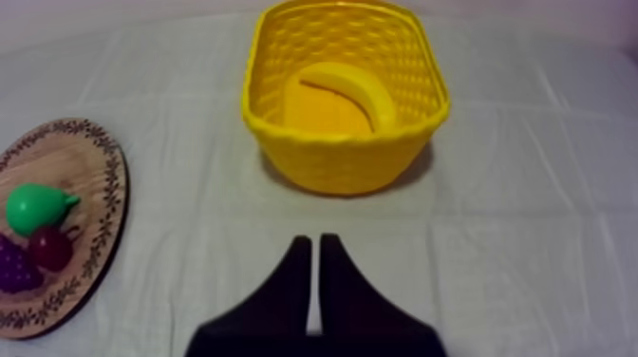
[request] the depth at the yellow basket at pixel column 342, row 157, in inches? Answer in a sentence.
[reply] The yellow basket at pixel column 342, row 157 has a depth from the camera of 11.5 in.
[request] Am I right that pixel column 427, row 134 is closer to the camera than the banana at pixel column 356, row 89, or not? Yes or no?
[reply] Yes
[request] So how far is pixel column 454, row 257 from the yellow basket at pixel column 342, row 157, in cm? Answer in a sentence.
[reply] The real-world distance between pixel column 454, row 257 and the yellow basket at pixel column 342, row 157 is approximately 14.8 cm.
